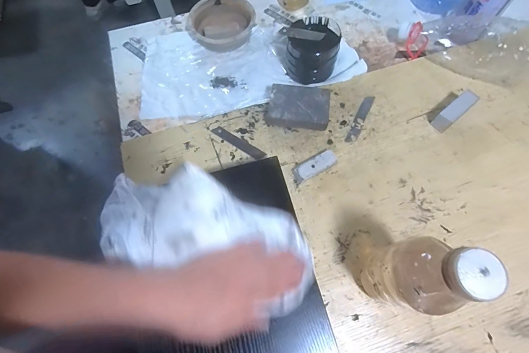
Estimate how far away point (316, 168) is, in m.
0.474
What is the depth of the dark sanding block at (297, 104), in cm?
52.4
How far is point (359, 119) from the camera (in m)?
0.523
